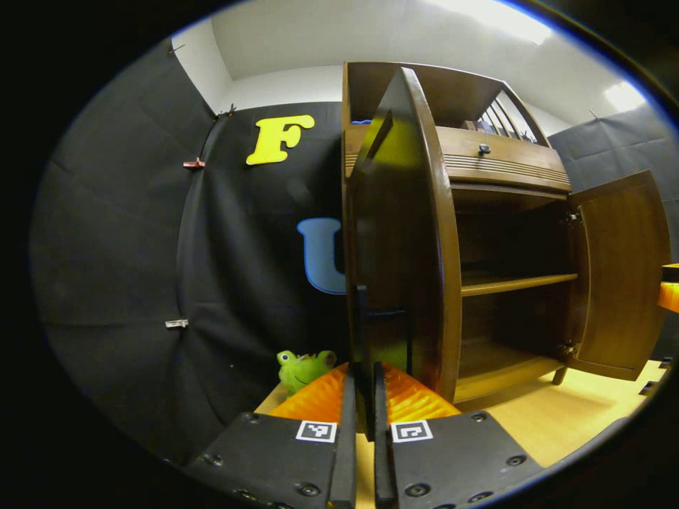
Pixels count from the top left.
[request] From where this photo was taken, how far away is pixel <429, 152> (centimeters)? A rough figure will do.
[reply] 10
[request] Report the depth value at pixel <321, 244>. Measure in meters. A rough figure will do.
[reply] 0.60
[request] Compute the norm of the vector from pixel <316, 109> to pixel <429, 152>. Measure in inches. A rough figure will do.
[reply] 30
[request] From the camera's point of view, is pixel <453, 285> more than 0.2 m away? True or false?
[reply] False
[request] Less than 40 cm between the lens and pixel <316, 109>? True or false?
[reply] False
